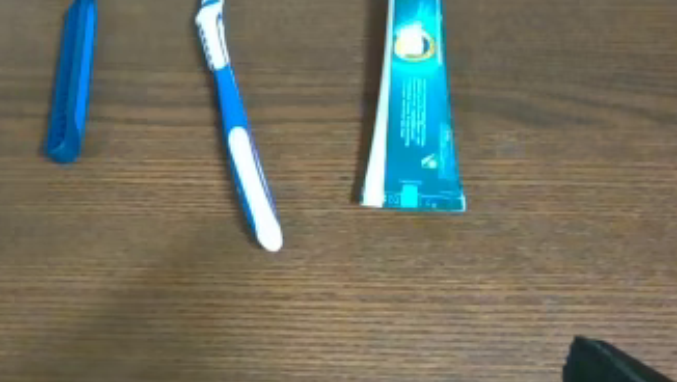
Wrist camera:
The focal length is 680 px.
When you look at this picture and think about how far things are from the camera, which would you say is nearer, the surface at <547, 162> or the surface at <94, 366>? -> The surface at <94, 366>
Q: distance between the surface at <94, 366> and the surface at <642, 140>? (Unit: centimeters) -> Approx. 22.2 cm
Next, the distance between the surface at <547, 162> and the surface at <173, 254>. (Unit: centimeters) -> Approx. 14.6 cm
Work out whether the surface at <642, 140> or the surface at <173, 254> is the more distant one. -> The surface at <642, 140>
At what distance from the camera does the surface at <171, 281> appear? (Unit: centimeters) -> Approx. 22.8 cm
